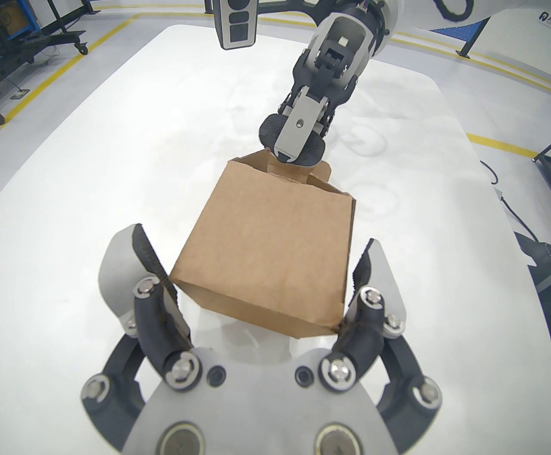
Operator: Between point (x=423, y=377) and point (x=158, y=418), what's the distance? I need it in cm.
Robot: 8.1 centimetres
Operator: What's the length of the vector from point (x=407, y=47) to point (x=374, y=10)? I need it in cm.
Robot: 301.5 centimetres
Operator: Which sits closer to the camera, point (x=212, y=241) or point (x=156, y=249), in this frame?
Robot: point (x=212, y=241)
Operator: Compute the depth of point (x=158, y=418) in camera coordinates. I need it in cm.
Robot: 4.8 centimetres
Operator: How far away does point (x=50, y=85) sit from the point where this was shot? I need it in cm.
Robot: 136.7 centimetres
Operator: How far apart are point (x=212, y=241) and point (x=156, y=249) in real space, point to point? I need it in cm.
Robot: 10.3 centimetres
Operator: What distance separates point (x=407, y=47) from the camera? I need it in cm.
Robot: 205.5 centimetres
